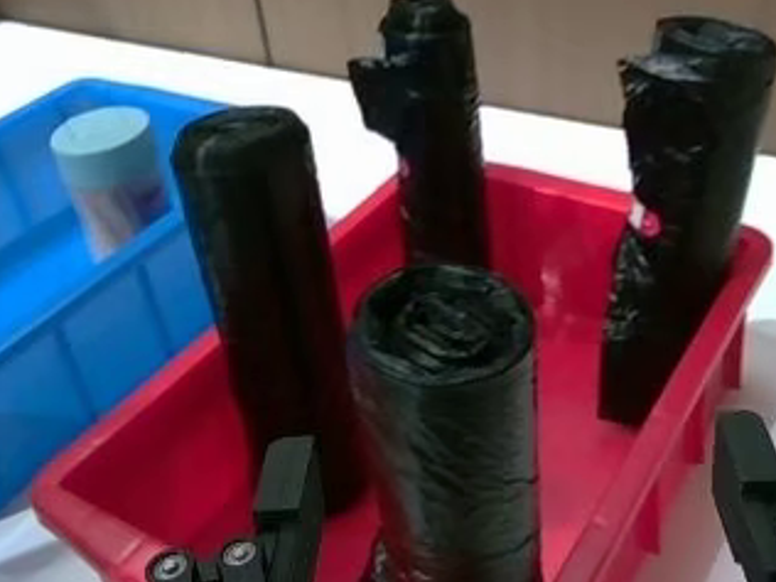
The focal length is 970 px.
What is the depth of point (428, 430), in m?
0.215
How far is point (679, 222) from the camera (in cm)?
36.4
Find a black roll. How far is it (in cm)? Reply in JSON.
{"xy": [239, 160], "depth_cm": 30.0}
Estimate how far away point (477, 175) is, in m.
0.426
